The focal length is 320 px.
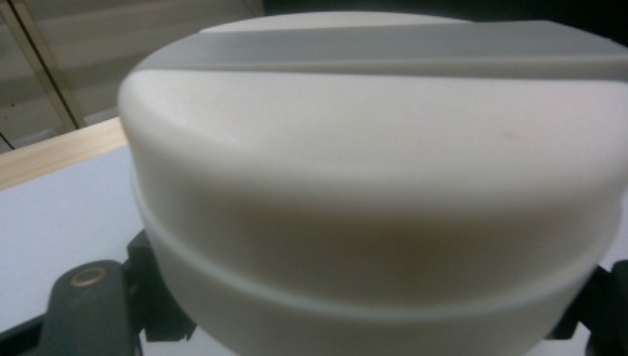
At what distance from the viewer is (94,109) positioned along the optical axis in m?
1.194

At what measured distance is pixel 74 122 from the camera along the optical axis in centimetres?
116.2

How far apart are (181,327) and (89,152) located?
0.881 ft

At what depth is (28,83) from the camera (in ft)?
3.353

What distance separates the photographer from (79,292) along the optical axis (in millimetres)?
61

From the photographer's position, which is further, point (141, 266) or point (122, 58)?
point (122, 58)

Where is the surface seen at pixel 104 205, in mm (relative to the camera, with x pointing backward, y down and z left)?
(-196, 17, 128)

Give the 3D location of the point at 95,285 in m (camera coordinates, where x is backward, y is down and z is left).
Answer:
(-0.063, 0.021, 0.043)

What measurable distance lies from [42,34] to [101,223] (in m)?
1.194

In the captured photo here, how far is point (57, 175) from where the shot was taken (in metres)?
0.219

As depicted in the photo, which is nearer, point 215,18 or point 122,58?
point 122,58

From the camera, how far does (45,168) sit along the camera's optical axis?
26.2 cm

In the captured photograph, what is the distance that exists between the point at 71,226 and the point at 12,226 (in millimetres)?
34

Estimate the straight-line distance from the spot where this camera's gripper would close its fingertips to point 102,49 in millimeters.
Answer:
1344

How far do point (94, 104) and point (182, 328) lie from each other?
1.396 m

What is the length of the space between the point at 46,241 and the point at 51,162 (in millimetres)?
131

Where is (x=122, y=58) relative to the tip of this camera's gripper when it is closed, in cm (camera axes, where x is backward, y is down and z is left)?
(-106.2, -44.9, 71.7)

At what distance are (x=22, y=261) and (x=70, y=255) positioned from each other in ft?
0.073

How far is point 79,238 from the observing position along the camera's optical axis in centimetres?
17.5

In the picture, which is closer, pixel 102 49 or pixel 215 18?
pixel 102 49

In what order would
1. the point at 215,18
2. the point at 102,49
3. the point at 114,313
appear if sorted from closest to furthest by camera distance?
the point at 114,313, the point at 102,49, the point at 215,18

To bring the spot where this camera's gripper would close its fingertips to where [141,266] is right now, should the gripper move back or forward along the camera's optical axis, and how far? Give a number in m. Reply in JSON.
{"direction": "back", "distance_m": 0.038}

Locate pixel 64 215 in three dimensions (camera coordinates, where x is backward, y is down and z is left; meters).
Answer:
(-0.189, 0.022, 0.148)

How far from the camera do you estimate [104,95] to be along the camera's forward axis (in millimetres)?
1196

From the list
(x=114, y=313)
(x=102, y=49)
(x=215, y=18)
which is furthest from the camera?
(x=215, y=18)

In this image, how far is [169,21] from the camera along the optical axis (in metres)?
1.212
